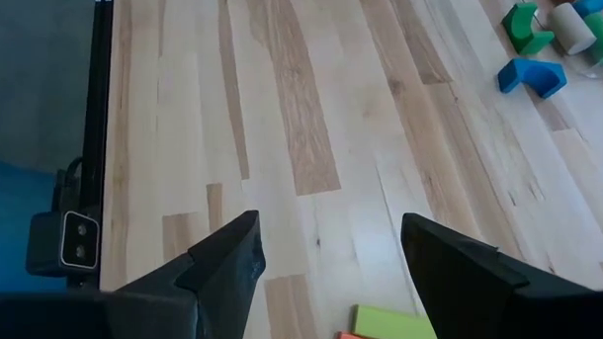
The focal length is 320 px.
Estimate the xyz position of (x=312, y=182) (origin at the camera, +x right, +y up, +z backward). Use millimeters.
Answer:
(12, -13, -329)

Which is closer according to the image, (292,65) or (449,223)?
(449,223)

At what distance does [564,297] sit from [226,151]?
314 mm

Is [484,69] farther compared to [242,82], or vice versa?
[484,69]

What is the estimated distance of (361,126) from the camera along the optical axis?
14.16 inches

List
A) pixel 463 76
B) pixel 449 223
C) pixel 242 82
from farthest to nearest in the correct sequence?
1. pixel 463 76
2. pixel 242 82
3. pixel 449 223

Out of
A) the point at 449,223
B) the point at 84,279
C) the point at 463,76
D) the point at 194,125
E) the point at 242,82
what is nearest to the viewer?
the point at 84,279

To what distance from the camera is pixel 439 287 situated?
0.267 ft

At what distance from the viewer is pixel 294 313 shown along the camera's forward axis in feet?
0.919

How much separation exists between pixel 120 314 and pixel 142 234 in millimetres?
292

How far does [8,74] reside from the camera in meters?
1.254

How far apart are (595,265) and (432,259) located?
353 mm

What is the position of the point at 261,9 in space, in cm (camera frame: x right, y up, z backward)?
(-5.2, 20.9, -41.8)

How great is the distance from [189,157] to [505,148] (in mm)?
349

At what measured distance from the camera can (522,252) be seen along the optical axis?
31.5 centimetres

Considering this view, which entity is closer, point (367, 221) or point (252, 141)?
point (367, 221)

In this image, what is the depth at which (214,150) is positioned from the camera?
33.6 centimetres

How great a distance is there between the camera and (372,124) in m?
0.362

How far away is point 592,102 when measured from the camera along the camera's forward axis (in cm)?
39.5

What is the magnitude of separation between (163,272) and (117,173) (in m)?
0.298

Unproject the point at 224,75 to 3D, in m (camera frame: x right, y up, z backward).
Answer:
(-0.089, 0.109, -0.373)

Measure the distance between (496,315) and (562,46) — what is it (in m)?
0.516

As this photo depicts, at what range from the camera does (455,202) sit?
331 millimetres
